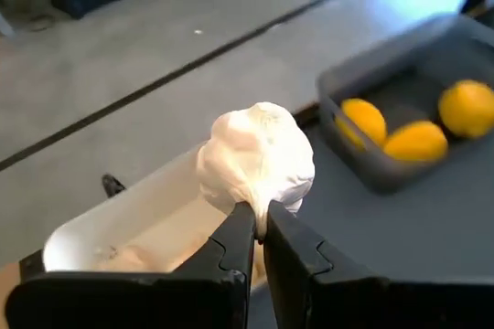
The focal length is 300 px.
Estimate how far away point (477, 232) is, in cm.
28.8
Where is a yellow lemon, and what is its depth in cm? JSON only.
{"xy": [469, 104], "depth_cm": 30.7}
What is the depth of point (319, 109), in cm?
34.3
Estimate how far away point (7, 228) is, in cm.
142.3
